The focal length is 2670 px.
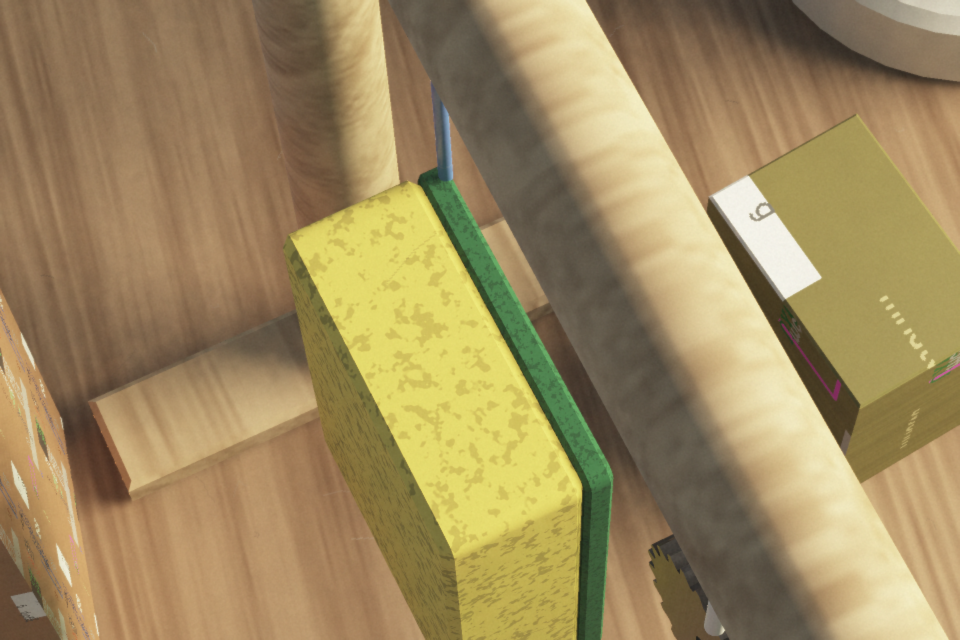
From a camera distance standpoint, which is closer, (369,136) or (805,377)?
(369,136)

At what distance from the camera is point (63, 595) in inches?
26.33

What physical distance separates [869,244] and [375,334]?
224 mm

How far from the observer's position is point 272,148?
792mm

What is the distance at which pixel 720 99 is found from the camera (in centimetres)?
79.5

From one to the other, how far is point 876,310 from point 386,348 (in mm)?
218

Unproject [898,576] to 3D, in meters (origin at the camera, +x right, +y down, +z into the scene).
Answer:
(0.058, 0.035, 0.369)

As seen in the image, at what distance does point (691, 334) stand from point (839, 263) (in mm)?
321

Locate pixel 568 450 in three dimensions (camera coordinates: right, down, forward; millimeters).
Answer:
(17, 24, 499)

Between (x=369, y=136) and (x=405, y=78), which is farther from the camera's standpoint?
(x=405, y=78)

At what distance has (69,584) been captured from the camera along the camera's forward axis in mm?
688

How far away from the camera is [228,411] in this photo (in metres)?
0.75

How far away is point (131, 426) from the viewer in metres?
0.75

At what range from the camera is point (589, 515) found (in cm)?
51.1

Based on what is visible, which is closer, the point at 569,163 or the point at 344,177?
the point at 569,163

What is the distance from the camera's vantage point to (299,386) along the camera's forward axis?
749 mm

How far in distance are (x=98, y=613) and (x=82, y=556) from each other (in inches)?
0.65
